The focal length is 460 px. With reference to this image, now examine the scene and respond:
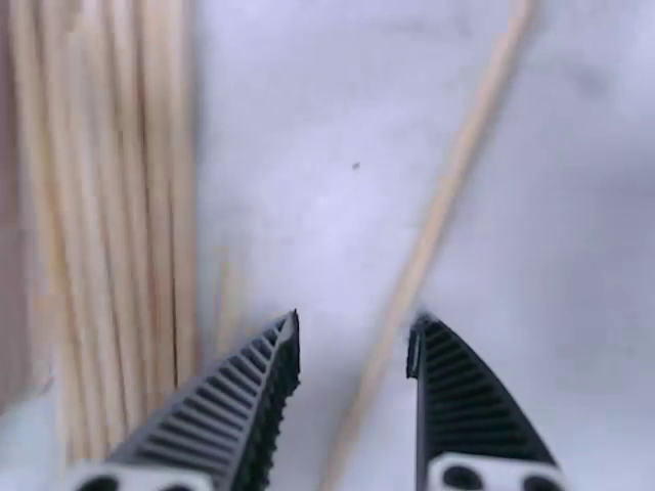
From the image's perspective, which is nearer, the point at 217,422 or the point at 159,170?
the point at 217,422

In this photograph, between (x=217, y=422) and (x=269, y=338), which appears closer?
(x=217, y=422)

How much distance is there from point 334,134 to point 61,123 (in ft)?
0.252

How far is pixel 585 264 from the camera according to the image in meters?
0.135

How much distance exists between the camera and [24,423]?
16.9 cm

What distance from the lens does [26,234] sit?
0.465ft

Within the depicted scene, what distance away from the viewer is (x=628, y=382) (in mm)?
146

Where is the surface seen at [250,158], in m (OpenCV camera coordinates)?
(-0.023, -0.026, 0.133)

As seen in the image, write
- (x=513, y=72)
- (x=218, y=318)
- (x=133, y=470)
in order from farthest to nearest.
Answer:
(x=218, y=318)
(x=513, y=72)
(x=133, y=470)

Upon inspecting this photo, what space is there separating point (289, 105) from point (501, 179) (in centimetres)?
6.3

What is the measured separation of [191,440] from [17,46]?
4.42 inches

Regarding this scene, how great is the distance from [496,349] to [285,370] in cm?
7.1

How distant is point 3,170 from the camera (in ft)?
0.428

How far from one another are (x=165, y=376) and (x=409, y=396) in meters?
0.083

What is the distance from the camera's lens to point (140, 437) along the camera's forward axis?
0.289ft

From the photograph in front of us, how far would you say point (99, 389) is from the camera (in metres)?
0.162

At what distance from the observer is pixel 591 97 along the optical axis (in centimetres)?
12.1

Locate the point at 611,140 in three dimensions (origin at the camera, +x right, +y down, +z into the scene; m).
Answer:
(0.075, -0.028, 0.124)

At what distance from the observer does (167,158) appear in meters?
0.132

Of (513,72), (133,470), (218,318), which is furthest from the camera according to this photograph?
(218,318)

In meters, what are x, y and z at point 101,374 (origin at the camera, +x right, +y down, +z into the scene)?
(-0.078, 0.044, 0.159)

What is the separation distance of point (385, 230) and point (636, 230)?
2.75 inches

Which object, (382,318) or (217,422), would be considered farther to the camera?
(382,318)
